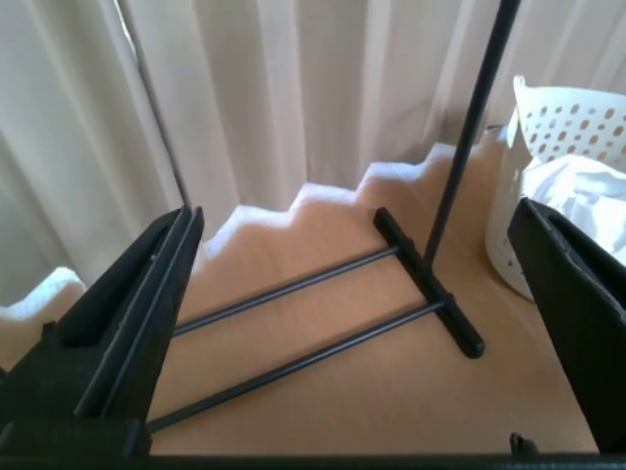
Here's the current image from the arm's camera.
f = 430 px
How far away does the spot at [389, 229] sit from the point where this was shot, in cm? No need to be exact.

102 centimetres.

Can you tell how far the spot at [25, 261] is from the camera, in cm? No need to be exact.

86 centimetres.

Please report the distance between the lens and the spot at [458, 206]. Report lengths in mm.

1099 millimetres.

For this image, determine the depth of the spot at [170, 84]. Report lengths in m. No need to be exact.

0.69 metres.

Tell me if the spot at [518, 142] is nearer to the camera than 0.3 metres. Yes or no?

No.

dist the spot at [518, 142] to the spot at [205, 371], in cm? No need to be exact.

71 centimetres.

